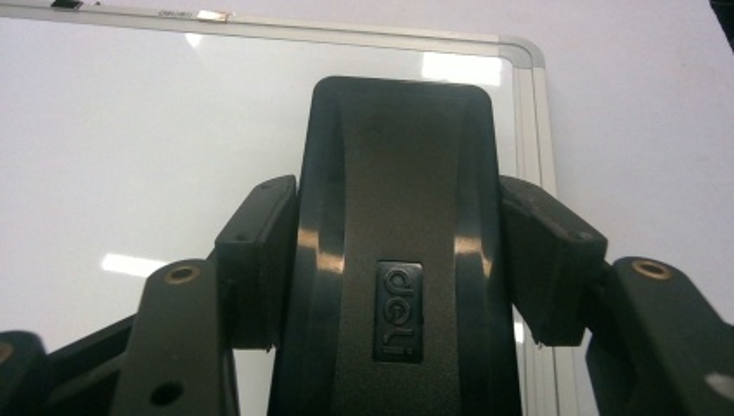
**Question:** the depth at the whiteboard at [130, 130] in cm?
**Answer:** roughly 20.6cm

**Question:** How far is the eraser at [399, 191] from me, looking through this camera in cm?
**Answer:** roughly 8.2cm

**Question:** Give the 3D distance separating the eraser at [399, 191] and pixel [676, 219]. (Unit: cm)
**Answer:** roughly 17.5cm

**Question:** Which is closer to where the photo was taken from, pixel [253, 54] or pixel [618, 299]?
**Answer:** pixel [618, 299]

